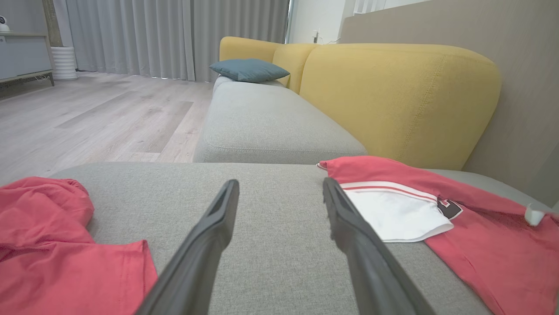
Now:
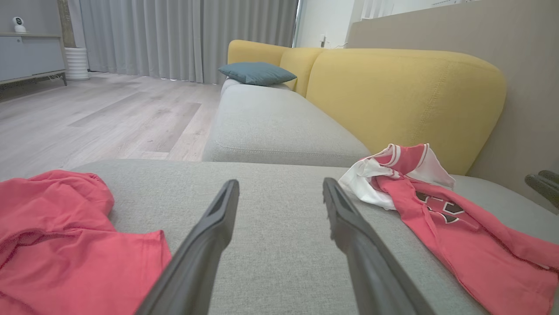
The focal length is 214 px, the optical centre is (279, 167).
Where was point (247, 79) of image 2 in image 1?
[240, 76]
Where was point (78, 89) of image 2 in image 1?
[66, 90]
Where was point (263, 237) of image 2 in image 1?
[255, 244]
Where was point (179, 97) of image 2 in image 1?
[170, 96]
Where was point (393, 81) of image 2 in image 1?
[387, 76]
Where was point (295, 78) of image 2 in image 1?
[288, 74]
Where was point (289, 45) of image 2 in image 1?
[281, 41]
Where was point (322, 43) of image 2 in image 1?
[315, 39]
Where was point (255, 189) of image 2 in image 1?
[246, 191]
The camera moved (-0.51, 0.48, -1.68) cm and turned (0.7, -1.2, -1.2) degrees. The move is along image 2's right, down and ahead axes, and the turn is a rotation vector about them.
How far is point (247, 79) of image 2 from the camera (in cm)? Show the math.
In image 1: (240, 76)
Lens distortion: small
Without the rotation = (240, 76) rotated by (-0.7, 1.2, 1.2) degrees = (247, 79)
Shift in x = 247 - 247 = 0 px, too small to triangulate
Depth by eye ≈ 153.5 cm
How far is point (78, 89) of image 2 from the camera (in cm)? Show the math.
In image 1: (66, 90)
Lens distortion: too large to triangulate
Depth by eye ≈ 210.7 cm
